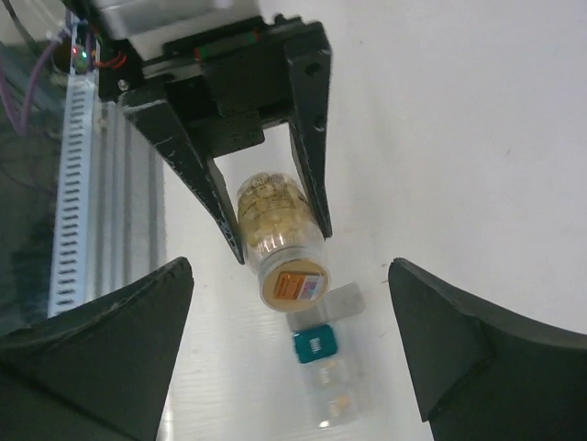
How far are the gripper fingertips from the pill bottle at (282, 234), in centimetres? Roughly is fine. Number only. 5
